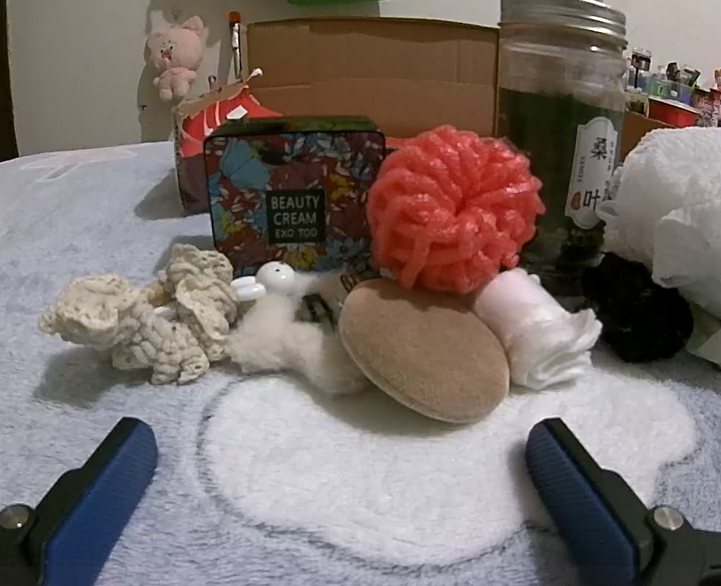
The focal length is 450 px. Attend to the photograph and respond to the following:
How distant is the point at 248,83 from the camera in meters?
0.420

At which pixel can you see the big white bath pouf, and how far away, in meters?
(711,224), 0.109 meters

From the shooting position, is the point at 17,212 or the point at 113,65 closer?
the point at 17,212

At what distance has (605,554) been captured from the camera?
6.4 centimetres

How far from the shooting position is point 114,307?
107 millimetres

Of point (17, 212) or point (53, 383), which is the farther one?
point (17, 212)

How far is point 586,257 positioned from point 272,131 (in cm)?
14.0

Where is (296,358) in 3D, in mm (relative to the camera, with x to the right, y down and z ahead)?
(-19, 20, 130)

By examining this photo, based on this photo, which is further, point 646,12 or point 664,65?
point 664,65

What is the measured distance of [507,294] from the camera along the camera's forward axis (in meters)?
0.144

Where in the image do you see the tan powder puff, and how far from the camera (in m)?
[424, 351], 0.118 m

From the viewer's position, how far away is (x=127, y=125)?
122.5cm

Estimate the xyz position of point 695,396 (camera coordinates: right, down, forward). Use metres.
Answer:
(0.119, 0.036, 0.122)

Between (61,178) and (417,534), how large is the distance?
42.7 centimetres

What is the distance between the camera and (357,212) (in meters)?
0.171

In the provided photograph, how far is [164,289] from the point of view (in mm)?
150

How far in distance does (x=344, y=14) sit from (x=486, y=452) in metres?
1.337

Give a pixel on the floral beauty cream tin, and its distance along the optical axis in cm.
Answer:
[296, 191], 16.5 cm

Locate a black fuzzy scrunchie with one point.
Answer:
(635, 311)

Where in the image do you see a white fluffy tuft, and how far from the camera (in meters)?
(282, 348), 0.132 meters

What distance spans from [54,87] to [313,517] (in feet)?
5.295

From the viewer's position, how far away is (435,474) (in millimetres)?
102

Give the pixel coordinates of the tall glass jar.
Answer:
(562, 125)
